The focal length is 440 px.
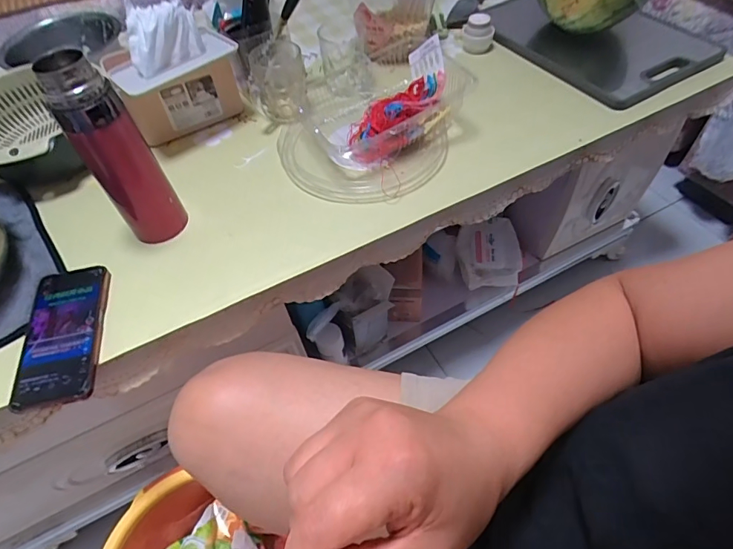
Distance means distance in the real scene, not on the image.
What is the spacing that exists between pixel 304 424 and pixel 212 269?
23.1 cm

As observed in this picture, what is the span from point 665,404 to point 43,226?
2.303 ft

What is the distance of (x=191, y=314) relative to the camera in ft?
1.582

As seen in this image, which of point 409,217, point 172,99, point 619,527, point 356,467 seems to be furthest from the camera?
point 172,99

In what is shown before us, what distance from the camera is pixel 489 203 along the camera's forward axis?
1.952ft

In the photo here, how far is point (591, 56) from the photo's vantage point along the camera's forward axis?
2.454 feet

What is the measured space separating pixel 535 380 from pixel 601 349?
0.058 metres

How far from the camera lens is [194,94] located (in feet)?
2.106

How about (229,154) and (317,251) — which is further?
(229,154)

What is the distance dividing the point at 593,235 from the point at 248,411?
2.846ft

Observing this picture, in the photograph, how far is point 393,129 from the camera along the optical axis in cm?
54.6

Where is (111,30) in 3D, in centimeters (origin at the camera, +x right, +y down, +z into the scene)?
(-46.7, -44.9, 80.4)

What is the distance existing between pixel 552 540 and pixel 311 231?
1.278ft

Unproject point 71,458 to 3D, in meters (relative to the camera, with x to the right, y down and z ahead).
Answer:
(-0.416, 0.260, 0.619)

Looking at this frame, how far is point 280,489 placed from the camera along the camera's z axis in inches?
14.86

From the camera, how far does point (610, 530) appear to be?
0.803ft

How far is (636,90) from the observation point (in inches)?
26.39

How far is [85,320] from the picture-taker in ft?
1.559

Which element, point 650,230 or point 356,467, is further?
point 650,230

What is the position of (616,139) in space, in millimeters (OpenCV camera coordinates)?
(372, -201, 654)

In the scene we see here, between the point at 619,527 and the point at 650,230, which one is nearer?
the point at 619,527

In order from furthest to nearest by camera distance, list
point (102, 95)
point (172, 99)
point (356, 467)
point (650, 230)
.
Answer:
point (650, 230) → point (172, 99) → point (102, 95) → point (356, 467)

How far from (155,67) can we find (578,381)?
2.071 feet
